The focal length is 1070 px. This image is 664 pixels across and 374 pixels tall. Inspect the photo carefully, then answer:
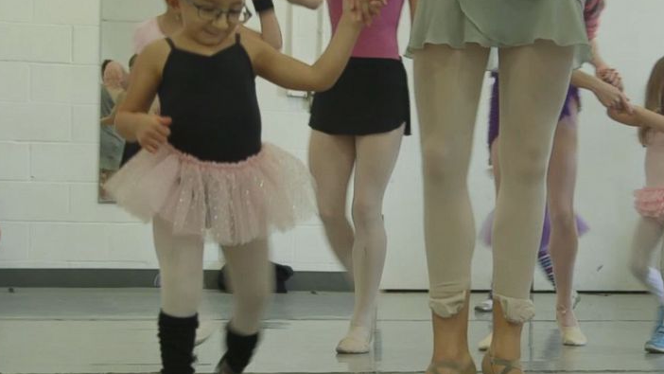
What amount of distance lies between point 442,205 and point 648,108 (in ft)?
6.18

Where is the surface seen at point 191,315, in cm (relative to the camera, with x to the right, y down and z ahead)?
(-28, 26, 217)

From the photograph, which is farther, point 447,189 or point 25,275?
point 25,275

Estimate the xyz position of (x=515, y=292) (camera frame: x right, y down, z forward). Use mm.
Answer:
(394, 226, 2310)

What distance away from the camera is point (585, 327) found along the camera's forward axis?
14.7 feet

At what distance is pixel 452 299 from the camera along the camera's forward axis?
2315 millimetres

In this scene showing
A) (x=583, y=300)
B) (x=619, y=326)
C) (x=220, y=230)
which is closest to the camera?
(x=220, y=230)

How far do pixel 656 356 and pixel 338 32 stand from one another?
1.79m

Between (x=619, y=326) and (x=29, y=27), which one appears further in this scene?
(x=29, y=27)

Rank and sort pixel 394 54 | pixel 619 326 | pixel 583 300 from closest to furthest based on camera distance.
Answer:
pixel 394 54 → pixel 619 326 → pixel 583 300

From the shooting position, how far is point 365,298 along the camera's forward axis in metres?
3.53

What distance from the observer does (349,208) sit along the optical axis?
21.8 ft

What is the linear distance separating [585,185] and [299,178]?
16.1 feet

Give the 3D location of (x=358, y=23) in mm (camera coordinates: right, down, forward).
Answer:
(54, -338, 2217)

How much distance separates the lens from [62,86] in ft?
21.4

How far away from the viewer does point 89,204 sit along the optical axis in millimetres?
6536

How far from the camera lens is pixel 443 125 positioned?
2.30 metres

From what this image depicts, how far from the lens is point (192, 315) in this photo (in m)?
2.17

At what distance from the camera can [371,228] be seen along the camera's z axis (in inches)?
138

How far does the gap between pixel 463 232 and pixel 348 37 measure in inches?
19.3

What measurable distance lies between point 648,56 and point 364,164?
4100mm

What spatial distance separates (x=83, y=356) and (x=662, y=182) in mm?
2077

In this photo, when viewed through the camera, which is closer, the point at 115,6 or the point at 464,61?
the point at 464,61
